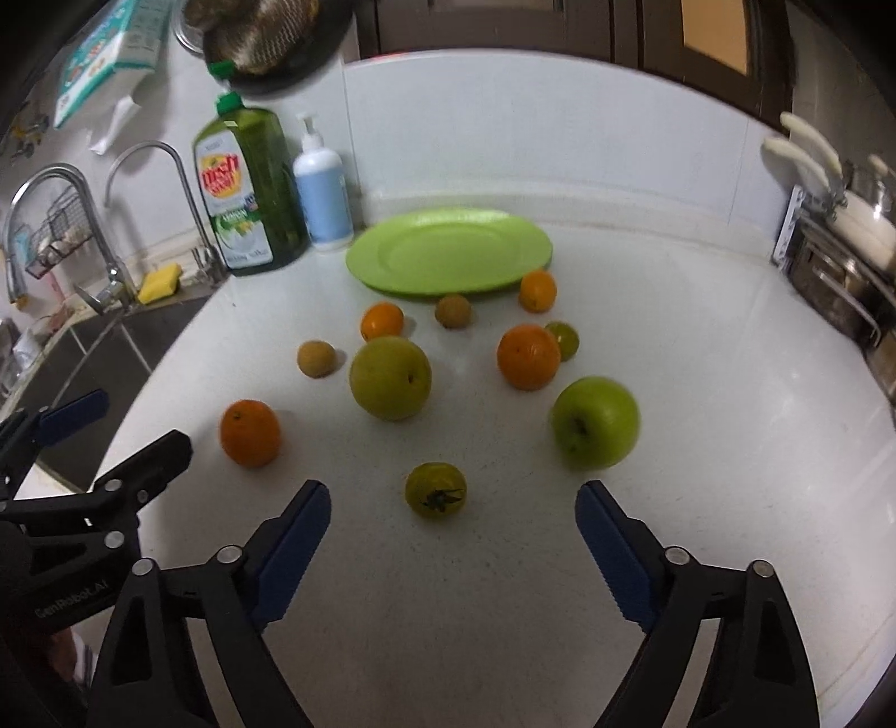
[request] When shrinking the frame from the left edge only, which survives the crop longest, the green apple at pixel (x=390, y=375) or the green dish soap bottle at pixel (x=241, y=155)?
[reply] the green apple
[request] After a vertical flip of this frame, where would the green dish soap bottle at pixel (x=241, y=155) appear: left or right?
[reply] left
